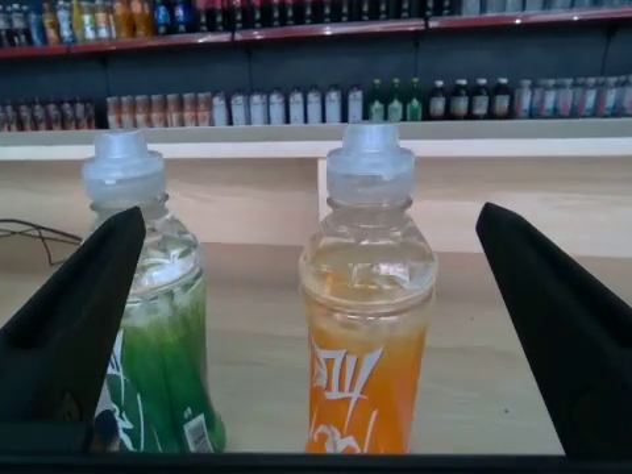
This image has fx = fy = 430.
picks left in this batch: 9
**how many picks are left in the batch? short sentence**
There are 9 picks left in the batch.

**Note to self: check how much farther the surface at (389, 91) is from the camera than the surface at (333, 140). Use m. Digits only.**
1.40

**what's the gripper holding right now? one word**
Nothing

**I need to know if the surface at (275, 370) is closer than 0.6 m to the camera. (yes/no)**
yes

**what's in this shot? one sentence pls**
Two clear-capped plastic bottles, one green and one orange, stand on a light wood surface with shelves of drinks behind them.

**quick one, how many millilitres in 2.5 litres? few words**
2500 millilitres

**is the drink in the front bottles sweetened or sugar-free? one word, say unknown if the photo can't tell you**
Unknown

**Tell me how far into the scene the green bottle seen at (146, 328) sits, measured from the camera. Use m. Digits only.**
0.21

